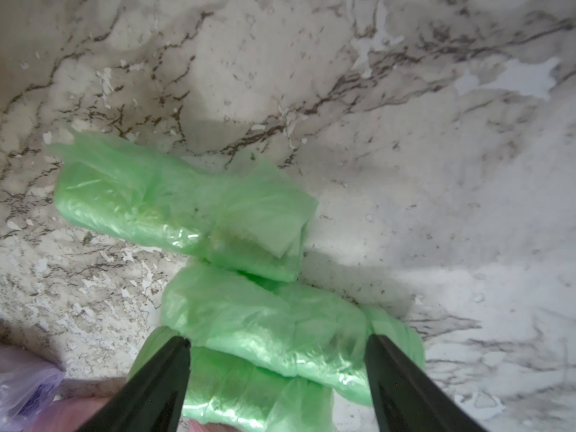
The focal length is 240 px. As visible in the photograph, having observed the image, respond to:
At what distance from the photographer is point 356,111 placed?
10.2cm

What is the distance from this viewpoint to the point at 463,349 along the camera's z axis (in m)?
0.132

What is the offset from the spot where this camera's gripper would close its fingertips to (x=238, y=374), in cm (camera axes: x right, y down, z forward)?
(-1.8, 2.1, 2.0)

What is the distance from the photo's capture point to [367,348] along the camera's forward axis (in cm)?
10.0

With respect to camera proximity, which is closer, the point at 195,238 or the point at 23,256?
the point at 195,238

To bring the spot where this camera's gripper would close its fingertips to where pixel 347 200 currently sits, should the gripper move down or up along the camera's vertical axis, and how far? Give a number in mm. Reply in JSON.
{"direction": "up", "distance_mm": 57}

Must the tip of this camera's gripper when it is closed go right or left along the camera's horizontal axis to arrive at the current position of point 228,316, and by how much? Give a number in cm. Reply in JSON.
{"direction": "left", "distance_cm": 1.8}

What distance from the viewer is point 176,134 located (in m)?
0.112

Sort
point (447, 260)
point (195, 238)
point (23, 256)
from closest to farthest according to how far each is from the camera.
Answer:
point (195, 238) < point (447, 260) < point (23, 256)

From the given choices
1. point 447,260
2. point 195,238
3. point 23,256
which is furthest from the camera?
point 23,256

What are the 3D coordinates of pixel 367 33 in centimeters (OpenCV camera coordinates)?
(3.0, -6.5, 9.4)

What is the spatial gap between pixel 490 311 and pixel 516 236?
0.120ft

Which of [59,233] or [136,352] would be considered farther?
[136,352]

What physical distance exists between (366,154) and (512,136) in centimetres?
5.4

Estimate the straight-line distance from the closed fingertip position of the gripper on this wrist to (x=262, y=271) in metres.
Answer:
0.030

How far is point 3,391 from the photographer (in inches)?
5.53

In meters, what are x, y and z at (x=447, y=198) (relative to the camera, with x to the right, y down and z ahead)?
(0.068, -0.007, 0.110)

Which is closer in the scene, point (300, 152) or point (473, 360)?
point (300, 152)

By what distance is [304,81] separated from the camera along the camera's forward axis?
0.330 ft

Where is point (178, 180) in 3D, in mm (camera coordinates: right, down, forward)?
(-43, -13, 92)

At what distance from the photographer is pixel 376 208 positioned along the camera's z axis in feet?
0.374

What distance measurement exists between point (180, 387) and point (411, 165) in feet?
0.403

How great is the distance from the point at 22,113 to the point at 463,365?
0.262m

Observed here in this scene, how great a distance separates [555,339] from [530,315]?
18 millimetres

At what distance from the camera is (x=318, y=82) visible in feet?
0.329

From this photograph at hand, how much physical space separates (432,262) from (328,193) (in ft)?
0.190

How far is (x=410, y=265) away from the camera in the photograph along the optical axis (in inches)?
4.75
